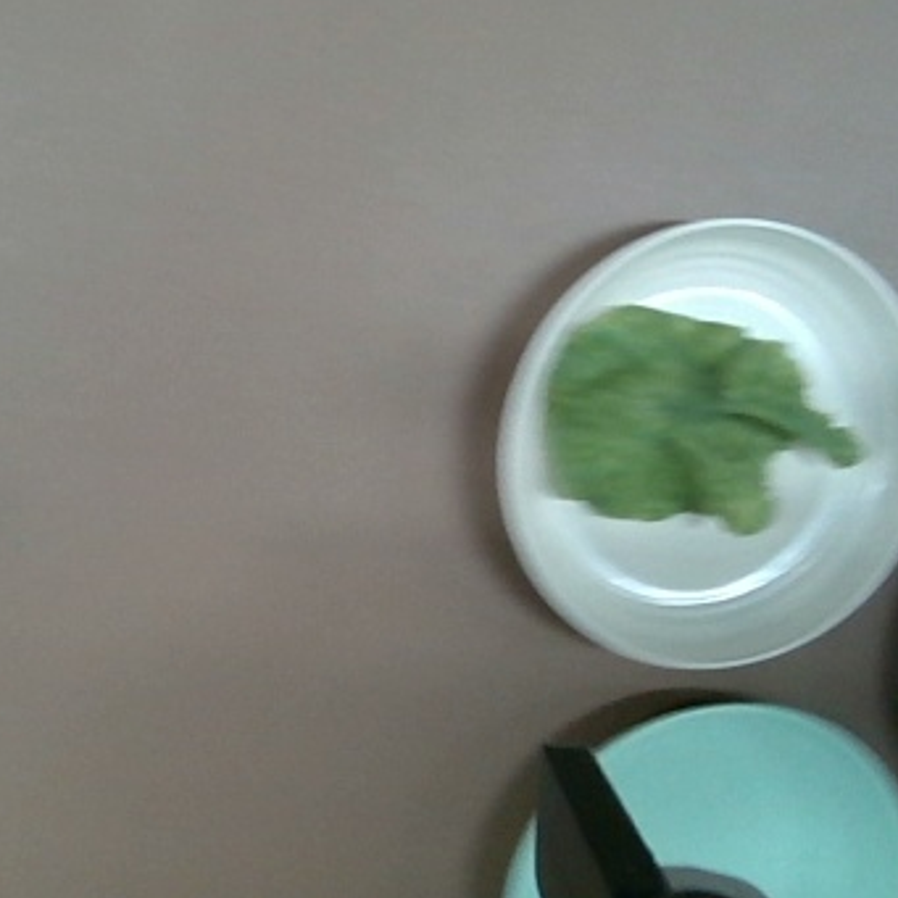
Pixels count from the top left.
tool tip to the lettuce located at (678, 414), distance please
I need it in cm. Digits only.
33.3

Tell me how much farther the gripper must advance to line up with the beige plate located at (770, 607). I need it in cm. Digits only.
29.4

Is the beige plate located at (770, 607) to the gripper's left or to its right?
right

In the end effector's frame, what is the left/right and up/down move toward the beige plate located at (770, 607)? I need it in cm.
right 22.2 / down 5.5

